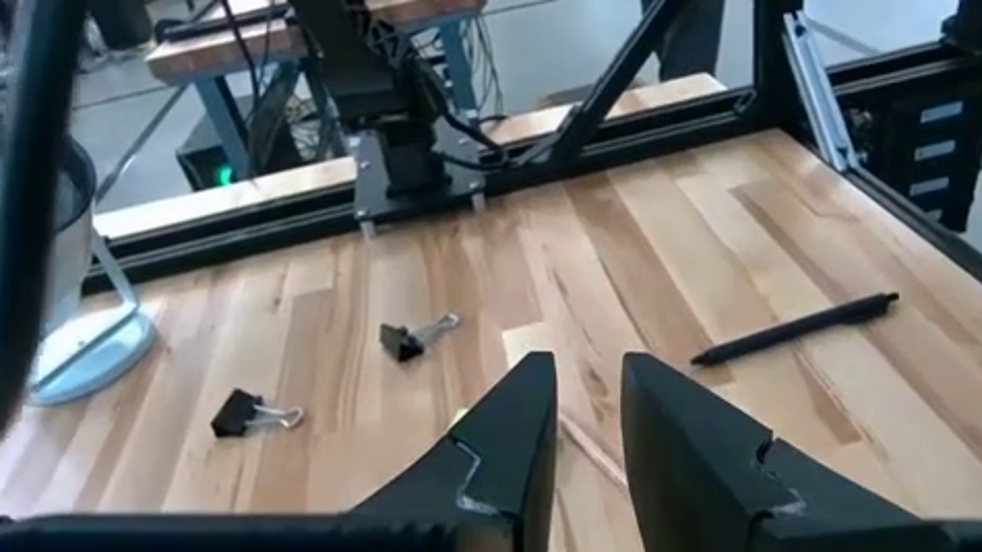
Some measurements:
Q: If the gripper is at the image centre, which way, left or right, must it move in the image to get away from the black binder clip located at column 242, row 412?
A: right
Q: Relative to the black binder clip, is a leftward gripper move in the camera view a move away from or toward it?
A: toward
